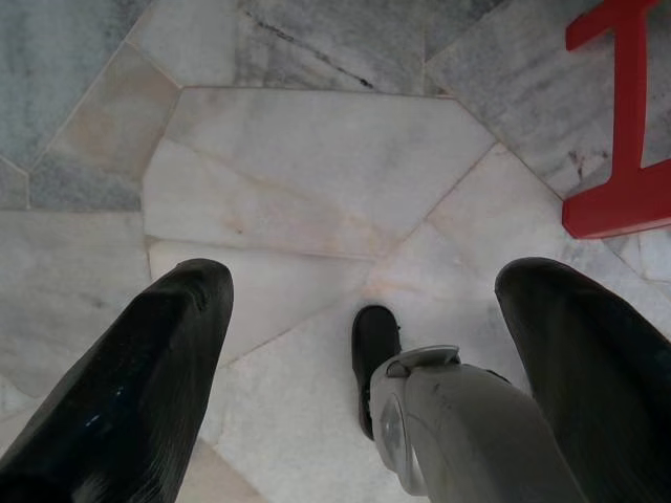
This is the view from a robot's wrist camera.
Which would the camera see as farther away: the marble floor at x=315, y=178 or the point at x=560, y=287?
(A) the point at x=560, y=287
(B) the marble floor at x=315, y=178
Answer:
B
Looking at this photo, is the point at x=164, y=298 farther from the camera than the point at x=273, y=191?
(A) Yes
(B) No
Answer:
B
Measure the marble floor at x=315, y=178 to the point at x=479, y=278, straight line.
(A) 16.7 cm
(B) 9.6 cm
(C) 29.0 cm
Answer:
C
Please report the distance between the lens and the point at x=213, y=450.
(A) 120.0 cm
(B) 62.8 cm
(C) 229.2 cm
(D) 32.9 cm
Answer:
B
